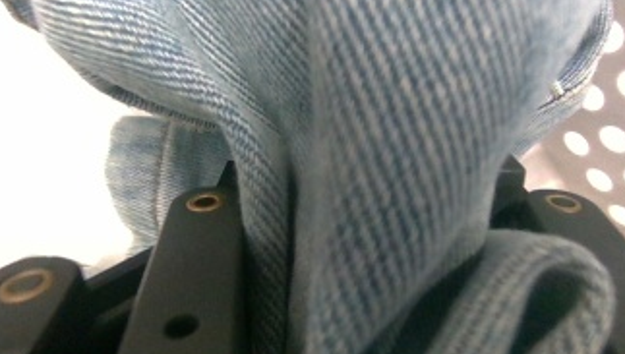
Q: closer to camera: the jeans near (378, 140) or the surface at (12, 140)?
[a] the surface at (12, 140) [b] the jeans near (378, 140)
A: b
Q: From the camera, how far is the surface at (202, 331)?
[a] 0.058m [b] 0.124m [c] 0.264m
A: a
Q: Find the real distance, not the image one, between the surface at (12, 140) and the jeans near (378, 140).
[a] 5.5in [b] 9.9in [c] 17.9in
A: a
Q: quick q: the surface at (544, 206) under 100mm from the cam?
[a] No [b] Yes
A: b
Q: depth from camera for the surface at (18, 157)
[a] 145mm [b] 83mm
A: a
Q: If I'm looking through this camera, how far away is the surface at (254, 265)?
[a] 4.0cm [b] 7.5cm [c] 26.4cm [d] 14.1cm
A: b
